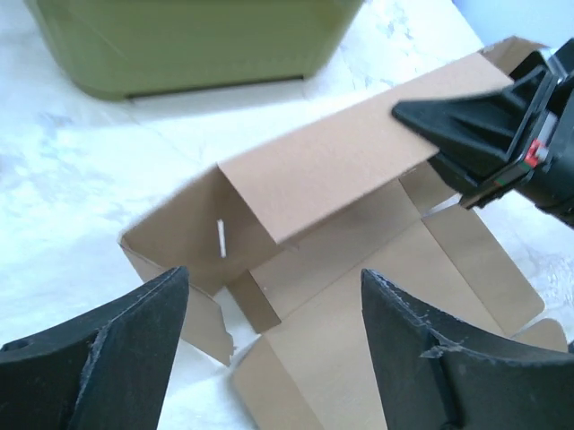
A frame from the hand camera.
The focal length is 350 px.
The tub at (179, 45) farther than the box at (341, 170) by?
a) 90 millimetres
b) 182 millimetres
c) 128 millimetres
c
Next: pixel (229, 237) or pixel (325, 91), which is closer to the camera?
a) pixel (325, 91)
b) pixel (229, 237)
b
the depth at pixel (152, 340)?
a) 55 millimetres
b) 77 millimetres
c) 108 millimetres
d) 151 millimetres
c
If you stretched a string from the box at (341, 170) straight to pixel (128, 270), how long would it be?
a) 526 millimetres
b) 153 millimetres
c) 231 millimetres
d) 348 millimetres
c
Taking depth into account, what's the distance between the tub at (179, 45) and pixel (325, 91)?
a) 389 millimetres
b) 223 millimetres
b
